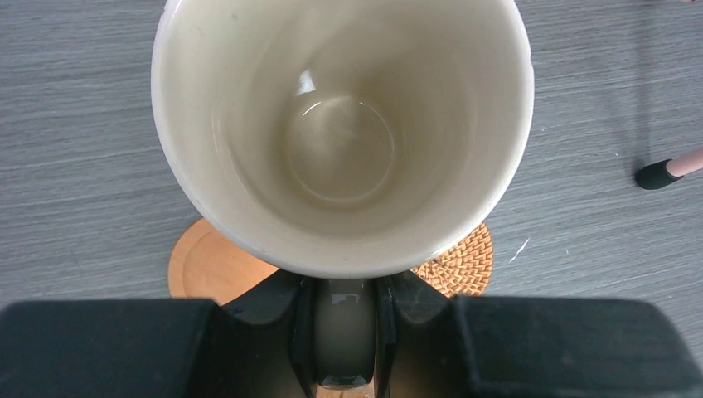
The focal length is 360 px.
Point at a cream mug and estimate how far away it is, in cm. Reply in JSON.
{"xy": [342, 108], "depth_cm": 16.8}
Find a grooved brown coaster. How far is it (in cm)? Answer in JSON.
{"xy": [458, 273], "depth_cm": 26.7}
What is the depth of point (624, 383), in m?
0.029
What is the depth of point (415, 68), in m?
0.125
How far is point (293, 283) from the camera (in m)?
0.093
